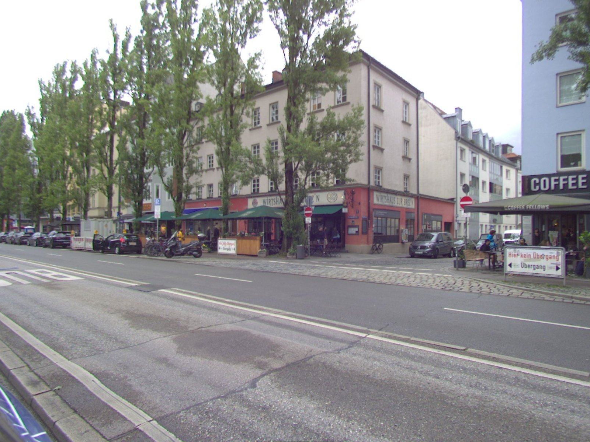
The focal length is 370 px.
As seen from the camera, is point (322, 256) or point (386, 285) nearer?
point (386, 285)

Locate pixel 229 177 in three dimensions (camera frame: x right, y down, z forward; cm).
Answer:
(-449, -290, 2532)

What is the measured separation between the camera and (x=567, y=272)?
9.58 m

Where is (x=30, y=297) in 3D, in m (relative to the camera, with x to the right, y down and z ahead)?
(-5.41, 1.53, 7.62)

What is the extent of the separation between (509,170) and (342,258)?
149 feet

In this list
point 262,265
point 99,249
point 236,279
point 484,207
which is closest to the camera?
point 236,279

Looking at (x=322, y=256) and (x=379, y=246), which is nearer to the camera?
(x=322, y=256)

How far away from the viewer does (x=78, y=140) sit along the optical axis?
4277 centimetres

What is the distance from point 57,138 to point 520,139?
2053 inches

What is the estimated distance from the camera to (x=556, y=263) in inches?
384

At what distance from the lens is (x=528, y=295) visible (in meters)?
8.85

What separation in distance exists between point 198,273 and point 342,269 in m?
5.68

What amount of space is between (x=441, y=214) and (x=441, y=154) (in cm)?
751

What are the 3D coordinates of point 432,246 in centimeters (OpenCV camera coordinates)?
(946, 171, 2513)

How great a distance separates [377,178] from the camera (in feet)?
89.5

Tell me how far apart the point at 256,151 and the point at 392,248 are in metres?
14.5

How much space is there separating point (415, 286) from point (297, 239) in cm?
1159

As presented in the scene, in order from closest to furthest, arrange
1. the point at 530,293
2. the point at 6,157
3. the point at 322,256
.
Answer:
the point at 530,293 < the point at 322,256 < the point at 6,157

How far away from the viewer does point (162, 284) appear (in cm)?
1041

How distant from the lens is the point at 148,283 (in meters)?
10.8

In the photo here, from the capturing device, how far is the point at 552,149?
17940 mm

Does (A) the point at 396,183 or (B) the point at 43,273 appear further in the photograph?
(A) the point at 396,183

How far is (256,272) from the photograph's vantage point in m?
14.8
